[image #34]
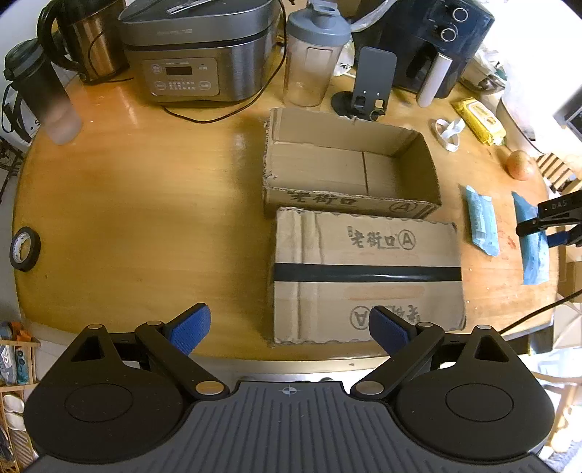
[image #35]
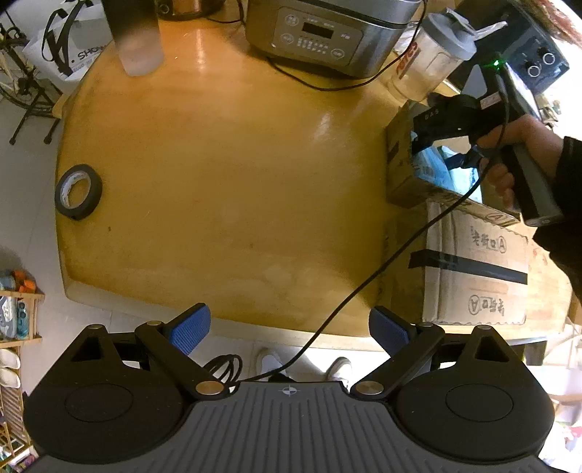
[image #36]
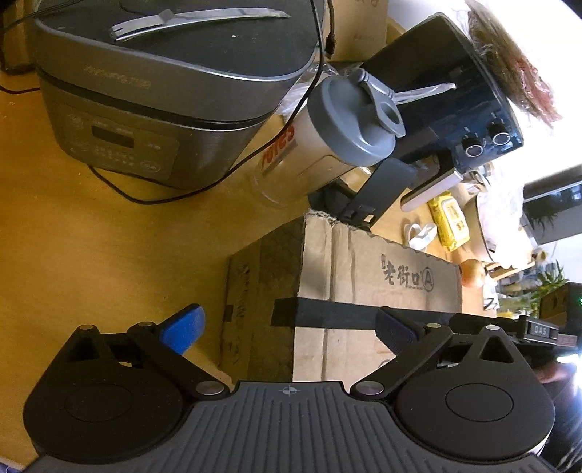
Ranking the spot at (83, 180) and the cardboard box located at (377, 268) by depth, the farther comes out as the spot at (83, 180).
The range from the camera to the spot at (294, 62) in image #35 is 368 millimeters.
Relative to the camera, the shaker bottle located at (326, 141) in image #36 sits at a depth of 207 millimeters.
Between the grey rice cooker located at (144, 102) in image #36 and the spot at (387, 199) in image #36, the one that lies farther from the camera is the spot at (387, 199) in image #36.
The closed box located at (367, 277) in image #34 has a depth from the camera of 256 millimeters.
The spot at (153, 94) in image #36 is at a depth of 123 millimeters.
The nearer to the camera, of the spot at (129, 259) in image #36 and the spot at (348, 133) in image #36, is the spot at (348, 133) in image #36.
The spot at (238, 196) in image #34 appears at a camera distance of 359 millimeters.
